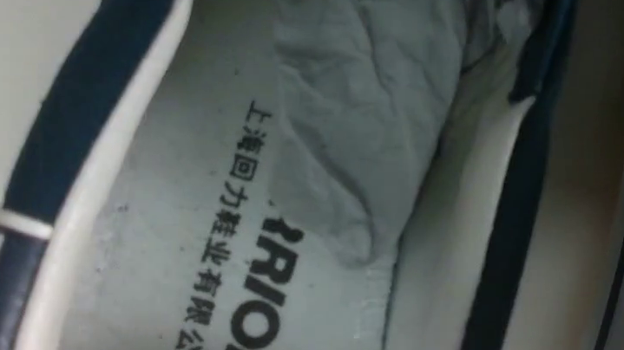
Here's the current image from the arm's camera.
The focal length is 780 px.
Point (261, 280) is at a depth of 15.2 cm.
From where the picture was taken, point (190, 261) is about 15.1 cm away.
Between point (97, 53) and point (16, 21), the one that comes first in depth is point (97, 53).
